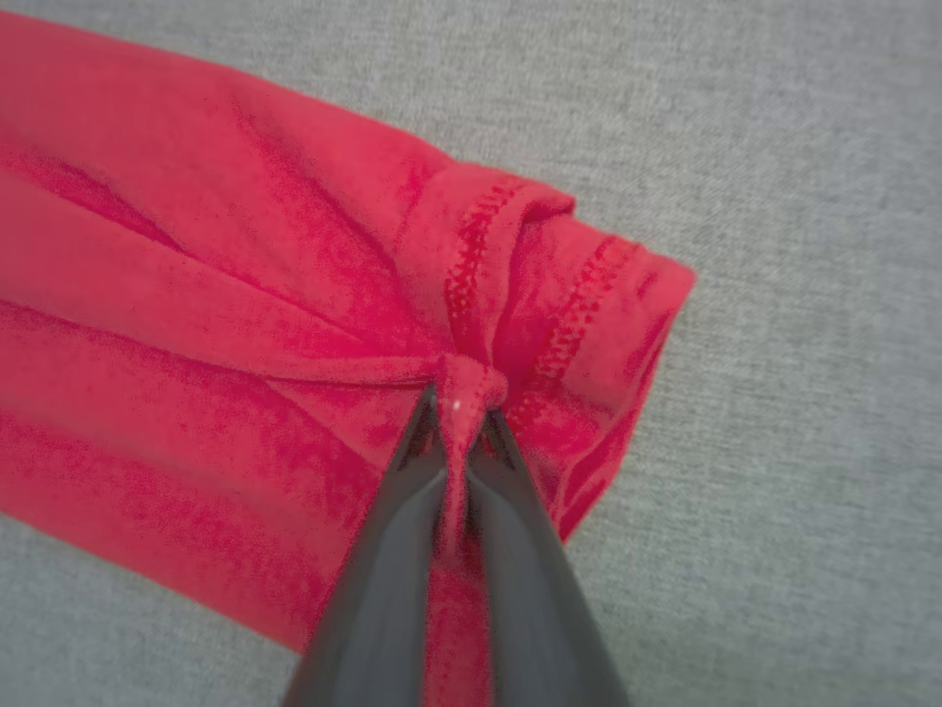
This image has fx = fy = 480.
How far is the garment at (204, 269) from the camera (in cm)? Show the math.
Actual size ≈ 12.4 cm
Endpoints: (98, 554), (273, 85)
Apparent size = √((273 - 98)² + (554 - 85)²) = 501 px
Depth = focal length · actual size / apparent size = 480 · 12.4 / 501 = 11.9 cm
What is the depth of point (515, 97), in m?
0.115
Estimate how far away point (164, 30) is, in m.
0.130
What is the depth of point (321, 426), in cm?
11.2
